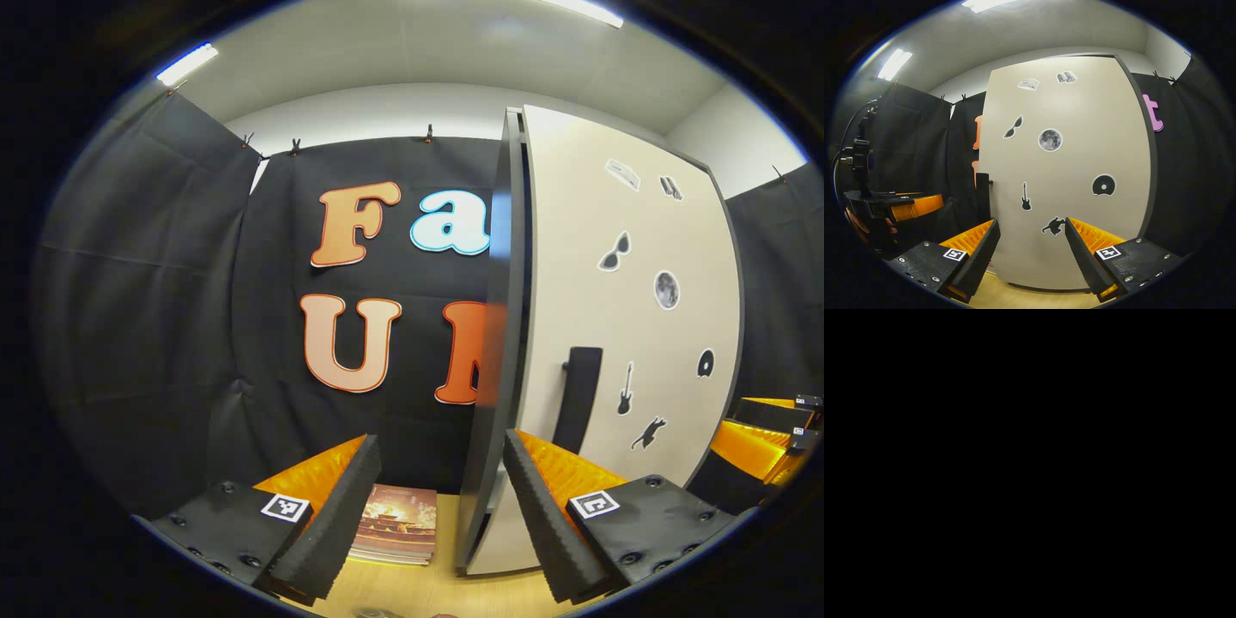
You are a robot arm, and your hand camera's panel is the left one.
What's the range from the camera to the cabinet door at (628,343)?
(A) 12 centimetres (B) 22 centimetres

B

What's the range from the camera to the surface at (549,242)?
(A) 5 centimetres (B) 11 centimetres (C) 51 centimetres (D) 24 centimetres

D

What's the range from the camera to the surface at (307,451)?
(A) 79 centimetres (B) 49 centimetres

A

What's the range from the camera to the surface at (515,134)?
(A) 15 centimetres (B) 9 centimetres (C) 26 centimetres

C

What's the range from the camera to the surface at (541,424)?
(A) 23 centimetres (B) 6 centimetres (C) 12 centimetres (D) 3 centimetres

A

